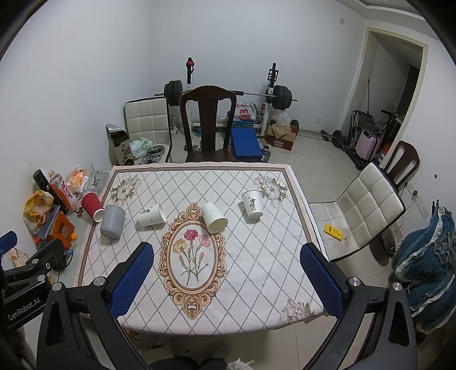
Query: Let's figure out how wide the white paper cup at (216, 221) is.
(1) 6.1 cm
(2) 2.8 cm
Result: 1
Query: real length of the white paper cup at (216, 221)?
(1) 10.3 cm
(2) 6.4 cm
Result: 1
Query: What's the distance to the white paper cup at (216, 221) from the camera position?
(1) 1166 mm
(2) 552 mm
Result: 2
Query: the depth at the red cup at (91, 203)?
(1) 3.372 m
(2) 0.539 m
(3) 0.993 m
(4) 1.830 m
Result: 2
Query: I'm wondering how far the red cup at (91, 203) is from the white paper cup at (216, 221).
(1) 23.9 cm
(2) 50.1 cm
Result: 2
